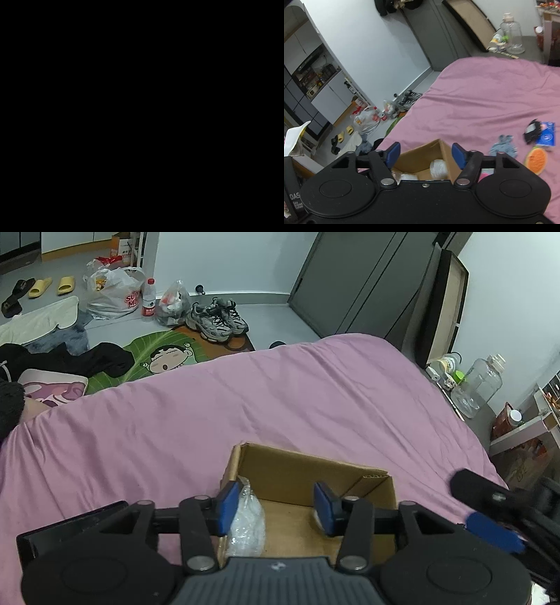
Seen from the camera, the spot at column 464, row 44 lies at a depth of 25.0 inches.
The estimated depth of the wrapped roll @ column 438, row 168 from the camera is 10.6 inches.
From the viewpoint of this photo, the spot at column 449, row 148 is 9.8 inches away.
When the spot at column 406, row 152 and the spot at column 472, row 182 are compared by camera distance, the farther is the spot at column 406, row 152.
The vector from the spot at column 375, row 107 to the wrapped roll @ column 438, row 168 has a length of 45.5 inches.
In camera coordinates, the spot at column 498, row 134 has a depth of 10.9 inches.
